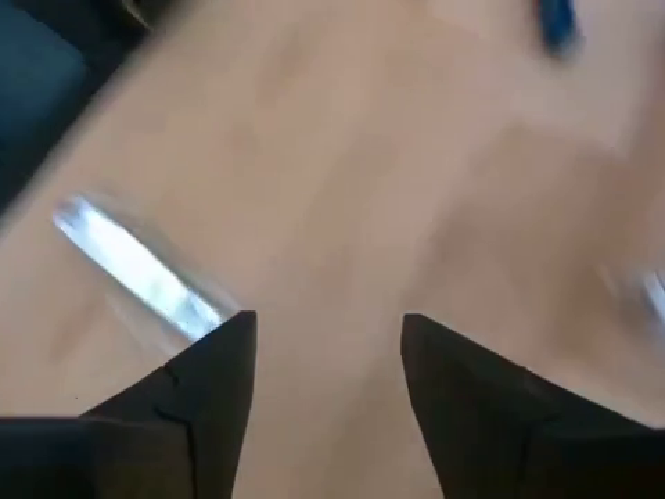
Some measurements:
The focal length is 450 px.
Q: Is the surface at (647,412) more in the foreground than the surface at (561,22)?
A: yes
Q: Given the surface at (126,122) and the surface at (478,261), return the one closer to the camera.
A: the surface at (478,261)
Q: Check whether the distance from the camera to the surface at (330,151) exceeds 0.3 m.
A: no
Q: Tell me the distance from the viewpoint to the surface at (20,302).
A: approximately 0.155 m
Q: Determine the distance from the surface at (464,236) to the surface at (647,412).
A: approximately 0.074 m
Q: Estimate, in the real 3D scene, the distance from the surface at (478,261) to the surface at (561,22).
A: approximately 0.109 m
